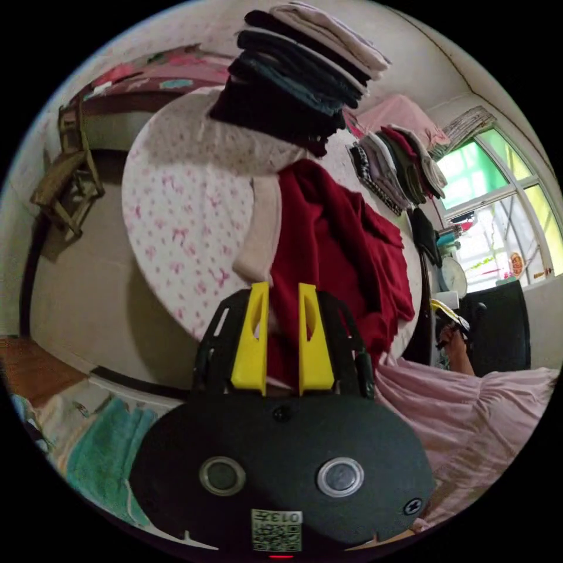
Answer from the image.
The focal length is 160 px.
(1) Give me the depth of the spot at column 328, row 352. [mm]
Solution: Approximately 73 mm.
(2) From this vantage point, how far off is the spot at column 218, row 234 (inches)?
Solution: That's 8.9 in.
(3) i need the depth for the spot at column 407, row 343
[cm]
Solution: Looks like 45.8 cm.
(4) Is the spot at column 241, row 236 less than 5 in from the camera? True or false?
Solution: false
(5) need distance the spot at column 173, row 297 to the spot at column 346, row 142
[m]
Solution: Roughly 0.904 m in a straight line.
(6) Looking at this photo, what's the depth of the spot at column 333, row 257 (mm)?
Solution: 323 mm or so.
